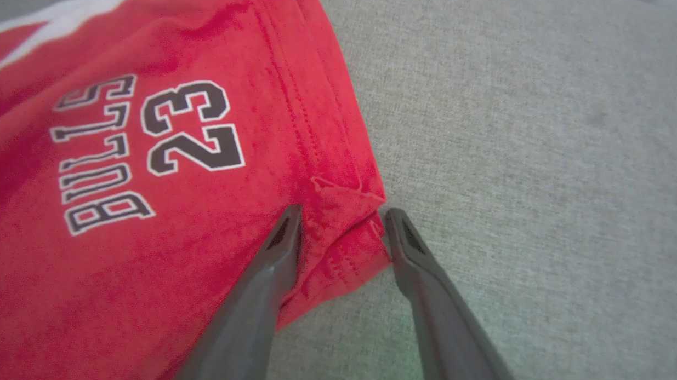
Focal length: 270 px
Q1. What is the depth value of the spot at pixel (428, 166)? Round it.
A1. about 11 cm

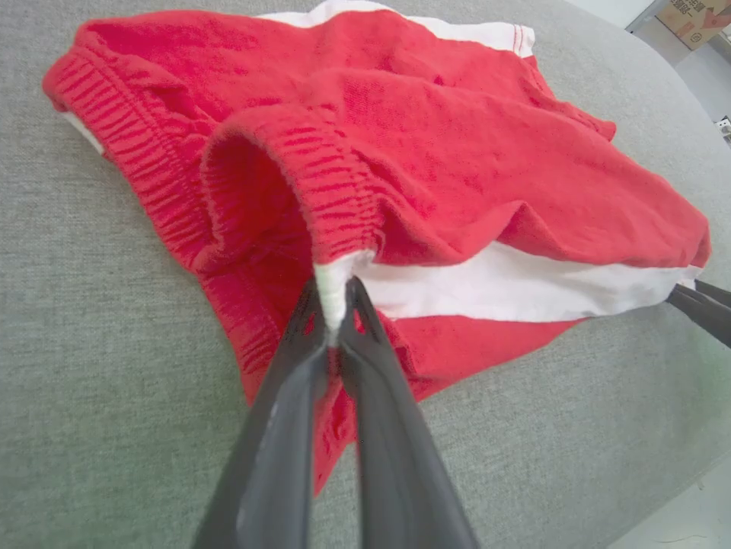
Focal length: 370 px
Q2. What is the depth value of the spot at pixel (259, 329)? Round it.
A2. about 12 cm

